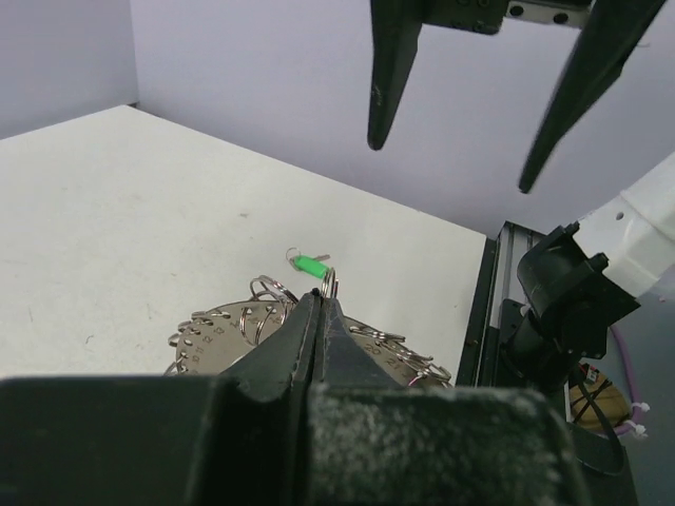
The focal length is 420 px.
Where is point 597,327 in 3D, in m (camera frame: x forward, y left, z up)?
(0.340, -0.217, -0.058)

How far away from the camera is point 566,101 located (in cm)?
15.2

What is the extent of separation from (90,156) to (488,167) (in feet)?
1.96

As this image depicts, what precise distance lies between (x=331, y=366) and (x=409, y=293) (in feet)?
1.38

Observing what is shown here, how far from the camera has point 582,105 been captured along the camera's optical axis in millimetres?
153

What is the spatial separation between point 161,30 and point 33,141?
0.960 feet

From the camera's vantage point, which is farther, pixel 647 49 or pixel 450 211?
pixel 450 211

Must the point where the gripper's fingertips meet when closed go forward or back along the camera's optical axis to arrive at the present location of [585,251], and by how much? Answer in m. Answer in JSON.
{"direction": "forward", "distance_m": 0.183}

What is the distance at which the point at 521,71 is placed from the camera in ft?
1.81

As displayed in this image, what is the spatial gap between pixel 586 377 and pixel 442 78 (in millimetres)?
432

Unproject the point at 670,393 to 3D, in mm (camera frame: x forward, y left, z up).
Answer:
(446, -365, -148)

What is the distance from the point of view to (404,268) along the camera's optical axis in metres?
0.53

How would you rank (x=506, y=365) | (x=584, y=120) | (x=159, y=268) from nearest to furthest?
(x=506, y=365) → (x=159, y=268) → (x=584, y=120)

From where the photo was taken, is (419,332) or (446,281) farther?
(446,281)

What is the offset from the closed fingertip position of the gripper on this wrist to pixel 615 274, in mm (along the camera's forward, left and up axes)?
(167, -221, 4)

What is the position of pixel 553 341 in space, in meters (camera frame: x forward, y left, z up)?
(0.374, -0.198, -0.076)

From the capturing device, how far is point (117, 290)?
1.360 ft

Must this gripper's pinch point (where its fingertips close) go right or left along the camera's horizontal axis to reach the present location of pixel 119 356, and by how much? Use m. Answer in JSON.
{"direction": "left", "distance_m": 0.181}

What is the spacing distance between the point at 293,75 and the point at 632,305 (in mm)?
569

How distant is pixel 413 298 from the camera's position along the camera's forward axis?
49.0 centimetres

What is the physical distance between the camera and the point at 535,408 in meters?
0.03

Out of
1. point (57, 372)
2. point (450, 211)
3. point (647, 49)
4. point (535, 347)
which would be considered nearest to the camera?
point (57, 372)

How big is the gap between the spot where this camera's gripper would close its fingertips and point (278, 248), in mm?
374

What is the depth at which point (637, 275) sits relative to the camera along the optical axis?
314mm

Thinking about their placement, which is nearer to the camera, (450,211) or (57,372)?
(57,372)

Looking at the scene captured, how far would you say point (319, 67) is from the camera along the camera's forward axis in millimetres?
651
